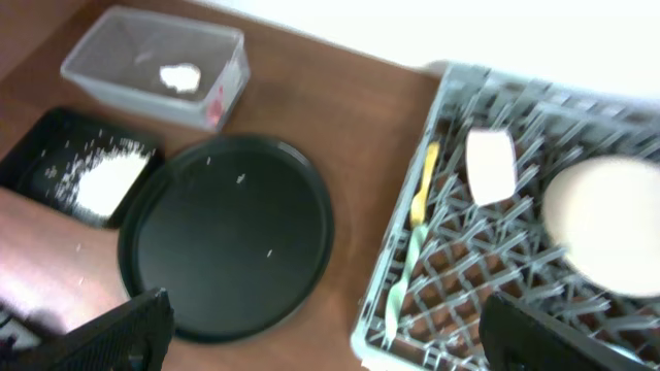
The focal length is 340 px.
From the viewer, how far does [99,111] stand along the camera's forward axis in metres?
0.703

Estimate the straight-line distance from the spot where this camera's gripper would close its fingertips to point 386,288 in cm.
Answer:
43.1

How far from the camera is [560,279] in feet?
1.601

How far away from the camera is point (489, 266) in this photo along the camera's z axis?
511mm

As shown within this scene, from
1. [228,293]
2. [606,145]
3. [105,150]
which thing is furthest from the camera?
[105,150]

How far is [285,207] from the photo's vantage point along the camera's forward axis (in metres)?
0.582

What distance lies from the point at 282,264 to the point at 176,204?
0.225m

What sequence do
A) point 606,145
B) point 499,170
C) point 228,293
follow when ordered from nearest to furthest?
point 499,170
point 228,293
point 606,145

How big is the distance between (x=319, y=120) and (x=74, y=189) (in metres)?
0.480

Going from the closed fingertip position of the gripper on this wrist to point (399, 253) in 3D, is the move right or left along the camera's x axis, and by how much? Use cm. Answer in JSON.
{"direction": "right", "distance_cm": 11.3}

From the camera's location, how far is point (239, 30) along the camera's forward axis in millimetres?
786

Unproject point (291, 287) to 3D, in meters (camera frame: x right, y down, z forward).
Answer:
(-0.056, 0.161, 0.524)

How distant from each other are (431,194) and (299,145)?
25.6 cm

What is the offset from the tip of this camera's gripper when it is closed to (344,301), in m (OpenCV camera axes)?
(0.028, 0.144, 0.416)

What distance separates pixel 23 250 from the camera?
57.9 centimetres

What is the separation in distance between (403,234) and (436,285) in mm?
90

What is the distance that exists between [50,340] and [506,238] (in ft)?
2.325

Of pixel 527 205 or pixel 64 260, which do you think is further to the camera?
pixel 64 260

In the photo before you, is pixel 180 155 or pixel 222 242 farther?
pixel 180 155

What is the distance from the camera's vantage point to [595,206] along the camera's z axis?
0.439m

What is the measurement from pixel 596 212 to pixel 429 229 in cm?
21.6

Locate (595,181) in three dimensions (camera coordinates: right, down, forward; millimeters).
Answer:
(369, -4, 455)

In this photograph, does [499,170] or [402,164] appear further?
[402,164]

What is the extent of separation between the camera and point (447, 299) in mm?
487

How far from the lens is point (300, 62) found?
0.730 metres

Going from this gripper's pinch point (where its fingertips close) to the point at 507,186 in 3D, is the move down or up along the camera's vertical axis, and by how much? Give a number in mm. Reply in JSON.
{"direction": "up", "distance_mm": 33}

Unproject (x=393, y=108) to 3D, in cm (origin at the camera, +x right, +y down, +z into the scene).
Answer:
(13.2, -15.0, 66.2)
